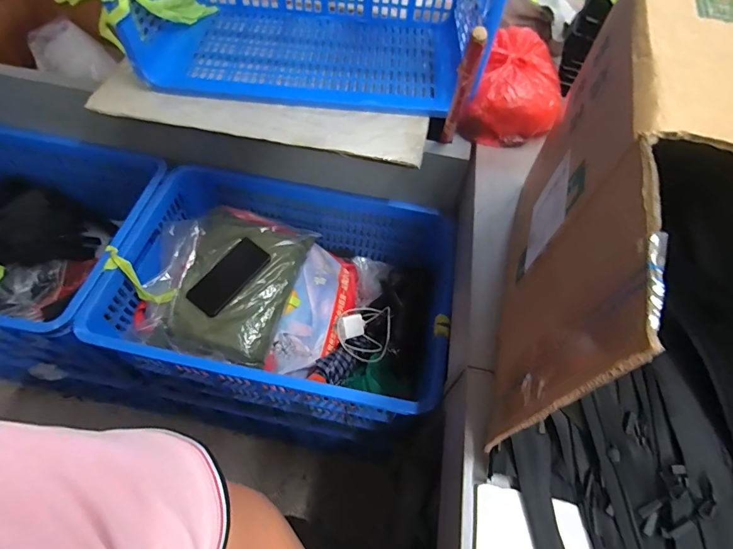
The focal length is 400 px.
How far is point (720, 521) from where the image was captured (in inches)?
14.60

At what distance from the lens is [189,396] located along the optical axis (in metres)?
0.86

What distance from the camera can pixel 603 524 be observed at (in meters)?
0.40

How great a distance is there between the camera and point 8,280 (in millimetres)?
924

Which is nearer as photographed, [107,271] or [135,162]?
[107,271]

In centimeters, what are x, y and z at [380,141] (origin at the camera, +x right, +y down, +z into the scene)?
(2.5, -23.0, 69.9)

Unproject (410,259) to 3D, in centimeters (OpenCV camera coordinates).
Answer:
(10.1, -3.4, 91.8)

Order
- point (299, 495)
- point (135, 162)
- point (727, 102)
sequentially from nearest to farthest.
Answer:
point (727, 102)
point (135, 162)
point (299, 495)

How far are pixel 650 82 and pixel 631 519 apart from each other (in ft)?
1.32

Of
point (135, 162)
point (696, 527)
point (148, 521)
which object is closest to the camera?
point (148, 521)

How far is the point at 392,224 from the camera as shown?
0.88m

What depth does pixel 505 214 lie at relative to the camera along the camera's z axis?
641mm

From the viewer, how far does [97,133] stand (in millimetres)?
884

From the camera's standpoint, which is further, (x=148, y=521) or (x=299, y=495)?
(x=299, y=495)

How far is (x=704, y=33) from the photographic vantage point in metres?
0.33

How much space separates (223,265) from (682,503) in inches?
30.68

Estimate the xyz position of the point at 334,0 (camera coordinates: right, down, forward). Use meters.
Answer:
(-0.068, -0.585, 0.860)

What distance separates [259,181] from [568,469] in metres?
0.75

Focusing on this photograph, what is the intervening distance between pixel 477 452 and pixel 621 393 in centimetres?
16.7

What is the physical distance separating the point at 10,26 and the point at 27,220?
0.47 meters

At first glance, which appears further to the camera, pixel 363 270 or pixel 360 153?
pixel 363 270

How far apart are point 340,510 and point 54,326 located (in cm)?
74.8

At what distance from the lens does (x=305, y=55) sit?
802mm
